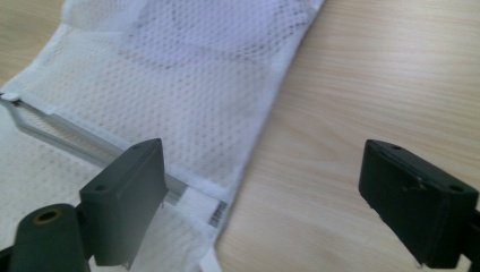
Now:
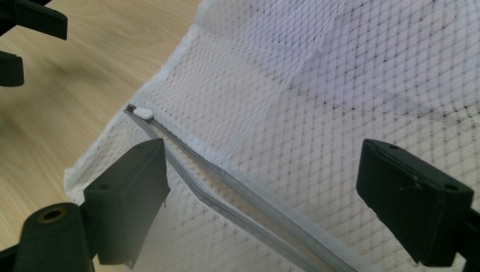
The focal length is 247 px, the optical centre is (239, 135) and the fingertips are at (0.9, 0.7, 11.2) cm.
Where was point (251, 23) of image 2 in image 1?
[110, 16]
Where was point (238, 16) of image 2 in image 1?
[98, 13]
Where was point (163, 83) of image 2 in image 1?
[34, 72]
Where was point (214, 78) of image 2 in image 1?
[75, 61]
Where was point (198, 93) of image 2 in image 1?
[60, 74]
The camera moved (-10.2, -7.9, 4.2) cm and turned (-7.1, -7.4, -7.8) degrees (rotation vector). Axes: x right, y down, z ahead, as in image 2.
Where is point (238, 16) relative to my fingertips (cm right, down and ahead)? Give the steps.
Same point in image 1: (98, 13)
Lens distortion: small
With the camera's turn undone = (98, 13) rotated by (7.1, 7.4, 7.8) degrees = (149, -35)
Disparity in x = 149 - 238 = -89 px
Pixels from centre = 149 - 239 = -90 px
Depth = (focal length * move right - pixels from centre * move ahead) / disparity = (247 * (-10.2) - (-90) * 4.2) / (-89) = (-2519.4 - (-378)) / (-89) = -2141.4 / (-89) = 24.1 cm
Right of the camera = (x - centre x) * depth / focal length = (238 - 239) * 24.1 / 247 = -0.1 cm
Down from the camera = (y - centre y) * depth / focal length = (16 - 135) * 24.1 / 247 = -11.6 cm
Offset = (right, down, depth) - fingertips = (-0.1, -11.6, 24.1) - (0.9, 0.7, 11.2) = (-1.0, -12.3, 12.9) cm
Between the fingers? no
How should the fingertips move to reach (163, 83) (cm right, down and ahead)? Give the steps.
Same point in image 1: (34, 72)
Lens distortion: small
With the camera's turn undone = (34, 72) rotated by (7.1, 7.4, 7.8) degrees = (87, 21)
Disparity in x = 87 - 163 = -76 px
Pixels from centre = 87 - 239 = -152 px
Depth = (focal length * move right - pixels from centre * move ahead) / disparity = (247 * (-10.2) - (-152) * 4.2) / (-76) = (-2519.4 - (-638.4)) / (-76) = -1881 / (-76) = 24.8 cm
Right of the camera = (x - centre x) * depth / focal length = (163 - 239) * 24.8 / 247 = -7.6 cm
Down from the camera = (y - centre y) * depth / focal length = (83 - 135) * 24.8 / 247 = -5.2 cm
Offset = (right, down, depth) - fingertips = (-7.6, -5.2, 24.8) - (0.9, 0.7, 11.2) = (-8.5, -5.9, 13.6) cm
Between the fingers? no
